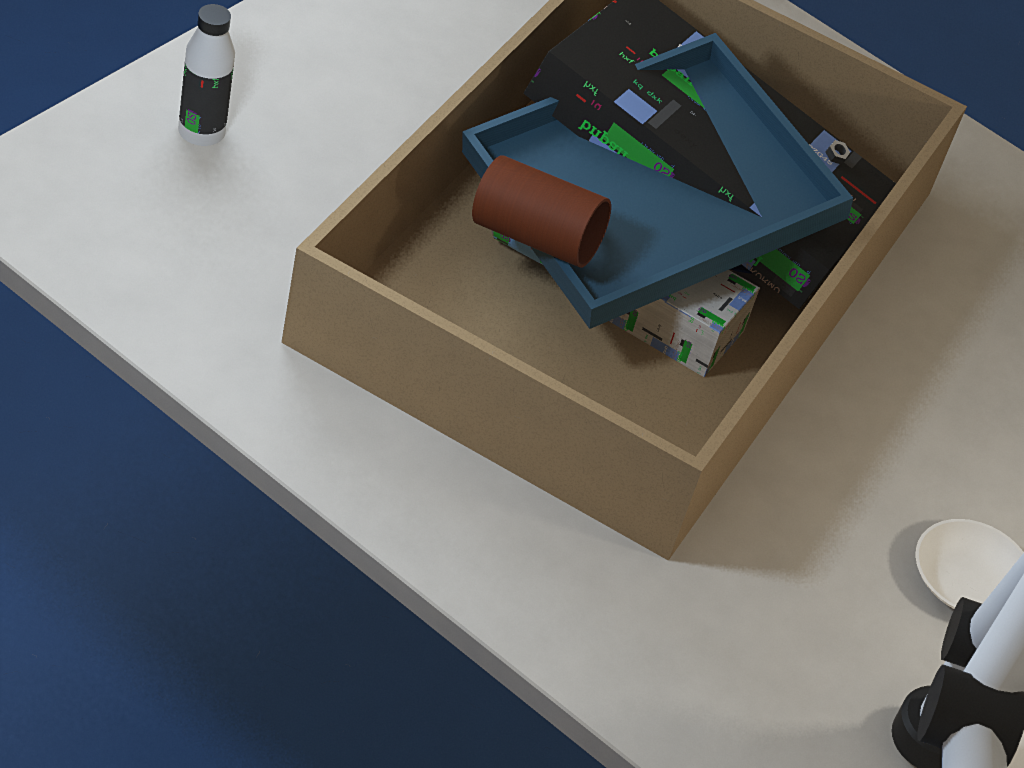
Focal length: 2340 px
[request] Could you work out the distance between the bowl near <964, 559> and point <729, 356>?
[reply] 0.29 meters
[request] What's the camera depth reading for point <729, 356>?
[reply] 2.19 meters
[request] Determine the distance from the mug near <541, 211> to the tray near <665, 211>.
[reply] 0.16 meters
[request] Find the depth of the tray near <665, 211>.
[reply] 2.17 meters
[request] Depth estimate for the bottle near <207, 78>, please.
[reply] 2.19 meters
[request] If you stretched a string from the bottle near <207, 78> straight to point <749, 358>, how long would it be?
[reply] 0.57 meters
